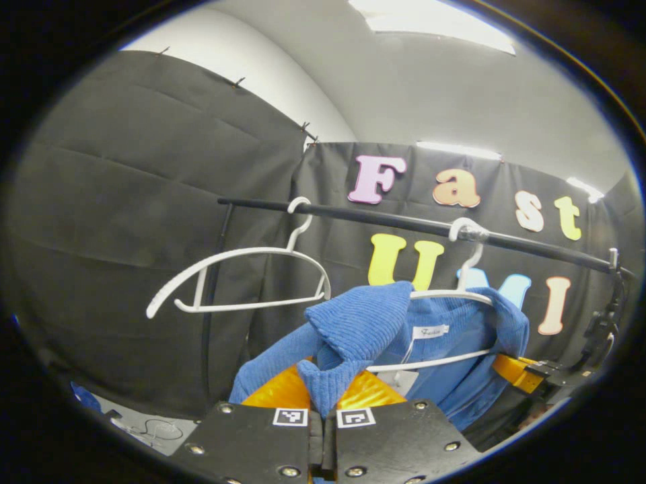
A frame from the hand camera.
The small white label near <431, 331> sits 18.1cm from the camera.
The black horizontal rail near <402, 223> appears at a camera distance of 26.7cm.
From the lens, pixel <468, 204> is about 86.5cm away.
Between pixel <252, 317> and pixel <186, 207>, the lens is nearest to pixel <186, 207>.
